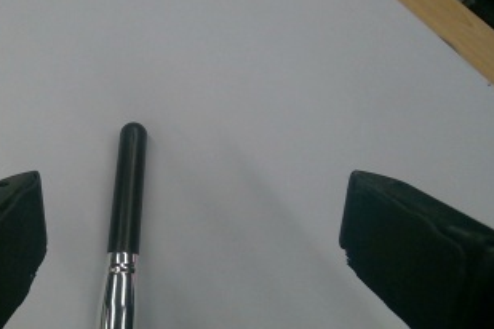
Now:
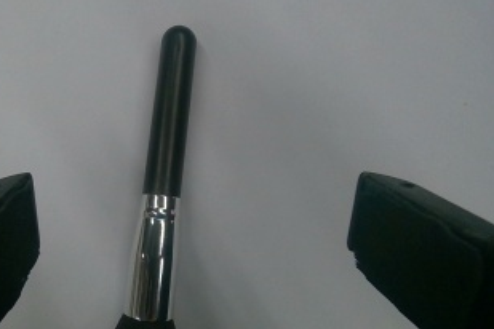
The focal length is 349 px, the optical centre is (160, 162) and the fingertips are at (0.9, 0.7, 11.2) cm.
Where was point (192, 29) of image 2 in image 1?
[143, 125]
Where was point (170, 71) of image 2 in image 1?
[127, 155]
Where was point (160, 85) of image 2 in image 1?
[120, 166]
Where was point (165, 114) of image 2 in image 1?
[124, 187]
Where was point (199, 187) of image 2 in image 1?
[154, 248]
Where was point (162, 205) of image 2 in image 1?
[123, 260]
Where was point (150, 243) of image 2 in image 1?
[114, 295]
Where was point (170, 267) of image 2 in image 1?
[132, 314]
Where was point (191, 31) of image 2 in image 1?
[142, 126]
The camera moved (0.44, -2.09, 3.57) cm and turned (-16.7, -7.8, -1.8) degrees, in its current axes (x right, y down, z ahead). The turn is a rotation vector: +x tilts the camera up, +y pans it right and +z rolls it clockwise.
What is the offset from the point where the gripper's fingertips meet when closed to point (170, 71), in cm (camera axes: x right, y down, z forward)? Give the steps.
In image 1: (127, 155)
Lens distortion: small
Without the rotation = (127, 155) rotated by (16.7, 7.8, 1.8) degrees = (176, 49)
Parallax in y = 49 - 71 = -22 px
Pixels from centre = 49 - 162 = -113 px
Depth = (focal length × move down - pixels from centre × move ahead) / parallax = (349 × (-2.09) - (-113) × 3.57) / (-22) = (-729.41 - (-403.41)) / (-22) = -326 / (-22) = 14.8 cm
Right of the camera = (x - centre x) × depth / focal length = (170 - 160) × 14.8 / 349 = 0.4 cm
Down from the camera = (y - centre y) × depth / focal length = (71 - 162) × 14.8 / 349 = -3.9 cm
From the fingertips = (right, down, depth) - fingertips = (0.4, -3.9, 14.8) - (0.9, 0.7, 11.2) = (-0.5, -4.6, 3.6) cm
Between the fingers? no
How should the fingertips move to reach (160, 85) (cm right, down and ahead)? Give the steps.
In image 1: (120, 166)
Lens distortion: small
Without the rotation = (120, 166) rotated by (16.7, 7.8, 1.8) degrees = (169, 61)
Parallax in y = 61 - 85 = -24 px
Pixels from centre = 61 - 162 = -101 px
Depth = (focal length × move down - pixels from centre × move ahead) / parallax = (349 × (-2.09) - (-101) × 3.57) / (-24) = (-729.41 - (-360.57)) / (-24) = -368.84 / (-24) = 15.4 cm
Right of the camera = (x - centre x) × depth / focal length = (160 - 160) × 15.4 / 349 = 0.0 cm
Down from the camera = (y - centre y) × depth / focal length = (85 - 162) × 15.4 / 349 = -3.4 cm
From the fingertips = (right, down, depth) - fingertips = (0.0, -3.4, 15.4) - (0.9, 0.7, 11.2) = (-0.9, -4.1, 4.2) cm
Between the fingers? no
